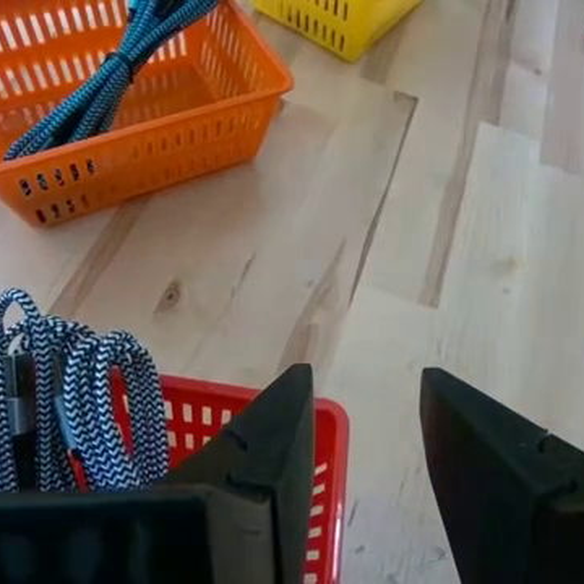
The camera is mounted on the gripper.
* **the red basket at x=203, y=403 left/right of gripper:** left
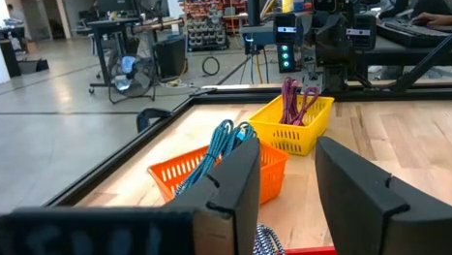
* **the yellow basket at x=291, y=139 left/right of gripper:** right
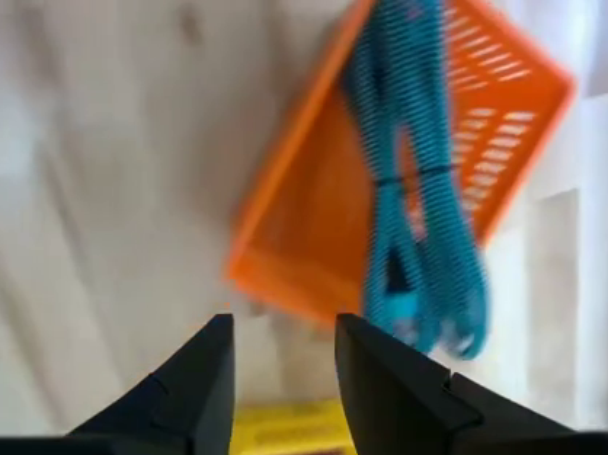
* **the orange basket at x=297, y=262 left/right of gripper:** right
